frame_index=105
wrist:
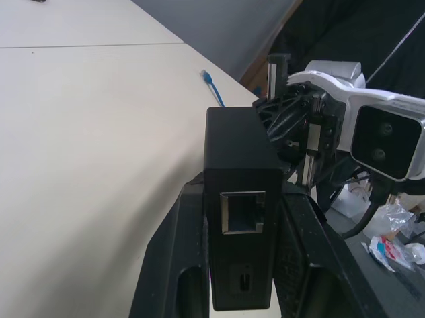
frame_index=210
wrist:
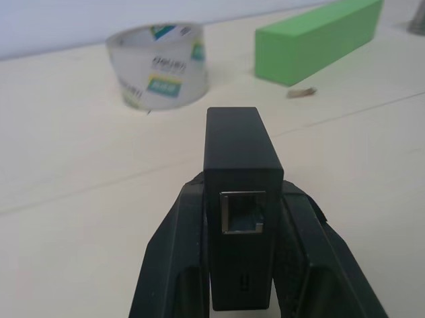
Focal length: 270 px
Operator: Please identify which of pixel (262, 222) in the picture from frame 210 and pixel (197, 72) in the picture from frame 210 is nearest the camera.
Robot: Pixel (262, 222) in the picture from frame 210
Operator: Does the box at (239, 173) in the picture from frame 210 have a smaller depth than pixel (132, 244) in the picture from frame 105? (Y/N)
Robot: Y
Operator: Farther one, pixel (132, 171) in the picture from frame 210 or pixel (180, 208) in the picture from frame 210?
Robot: Pixel (132, 171) in the picture from frame 210
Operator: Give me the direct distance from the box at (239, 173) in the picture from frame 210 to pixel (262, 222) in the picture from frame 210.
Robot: 0.6in
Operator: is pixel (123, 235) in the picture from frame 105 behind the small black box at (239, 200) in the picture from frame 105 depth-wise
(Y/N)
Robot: Y
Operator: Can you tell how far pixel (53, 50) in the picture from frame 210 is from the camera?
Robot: 18.7in
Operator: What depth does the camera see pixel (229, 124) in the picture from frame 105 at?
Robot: 3.7in
